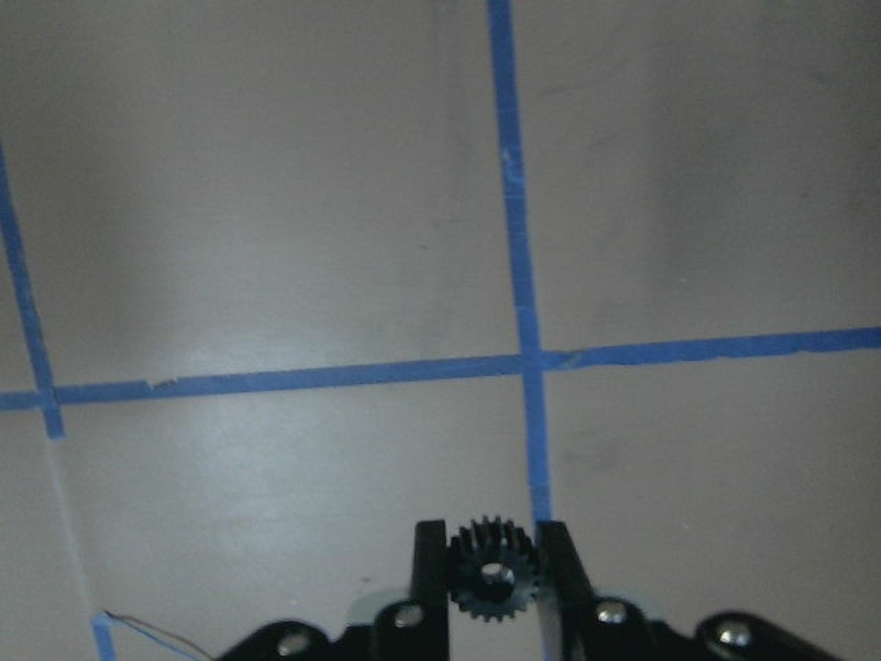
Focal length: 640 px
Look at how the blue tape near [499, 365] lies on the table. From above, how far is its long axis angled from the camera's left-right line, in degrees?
5°
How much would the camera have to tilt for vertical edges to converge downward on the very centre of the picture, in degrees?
13°
